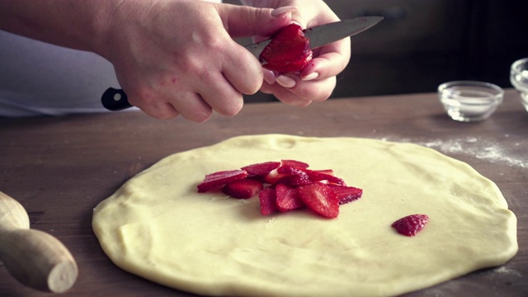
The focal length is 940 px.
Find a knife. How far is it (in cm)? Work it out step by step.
Position in the image: (256, 49)
Opposite edges: (101, 101), (380, 16)
Size in pixels = sqrt((380 - 101)^2 + (101 - 16)^2) = 292 px
Real size: about 23.9 cm
Distance from the camera = focal length * real size / size in pixels = 940 * 23.9 / 292 = 76.9 cm
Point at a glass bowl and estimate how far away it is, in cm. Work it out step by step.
Position in the image: (469, 99)
Opposite edges: (440, 99), (502, 100)
Size in pixels = sqrt((502 - 440)^2 + (100 - 99)^2) = 62 px
Real size: about 6.3 cm
Distance from the camera = focal length * real size / size in pixels = 940 * 6.3 / 62 = 95.5 cm
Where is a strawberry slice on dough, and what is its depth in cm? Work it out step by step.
Position in the image: (320, 199)
Opposite edges: (301, 186), (338, 213)
Size in pixels = sqrt((338 - 301)^2 + (213 - 186)^2) = 46 px
Real size: about 3.6 cm
Distance from the camera = focal length * real size / size in pixels = 940 * 3.6 / 46 = 73.6 cm
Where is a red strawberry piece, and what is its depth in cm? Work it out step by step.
Position in the image: (288, 50)
Opposite edges: (265, 68), (305, 36)
Size in pixels = sqrt((305 - 265)^2 + (68 - 36)^2) = 51 px
Real size: about 4.1 cm
Distance from the camera = focal length * real size / size in pixels = 940 * 4.1 / 51 = 75.6 cm
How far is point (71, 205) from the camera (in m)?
0.78
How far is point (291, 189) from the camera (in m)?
0.75
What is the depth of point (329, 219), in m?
0.73
